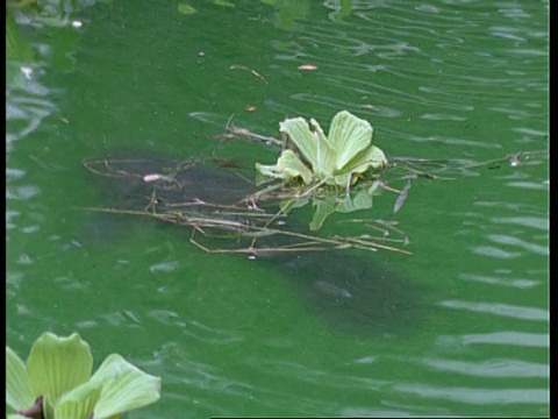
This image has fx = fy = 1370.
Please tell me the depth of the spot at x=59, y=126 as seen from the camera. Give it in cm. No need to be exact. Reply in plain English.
The z-distance from the camera to the spot at x=59, y=126 is 222 cm.
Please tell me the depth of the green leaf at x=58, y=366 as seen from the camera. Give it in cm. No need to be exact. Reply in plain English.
The z-distance from the camera to the green leaf at x=58, y=366 is 122 cm.
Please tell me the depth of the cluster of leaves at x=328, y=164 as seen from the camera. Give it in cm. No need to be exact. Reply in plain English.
The z-distance from the camera to the cluster of leaves at x=328, y=164 is 217 cm.
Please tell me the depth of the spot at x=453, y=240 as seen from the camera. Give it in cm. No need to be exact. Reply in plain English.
The z-distance from the camera to the spot at x=453, y=240 is 188 cm.
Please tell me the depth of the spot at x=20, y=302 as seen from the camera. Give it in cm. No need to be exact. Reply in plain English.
The z-distance from the camera to the spot at x=20, y=302 is 167 cm.
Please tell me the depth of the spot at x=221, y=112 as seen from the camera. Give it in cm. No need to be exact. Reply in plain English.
The z-distance from the camera to the spot at x=221, y=112 is 239 cm.
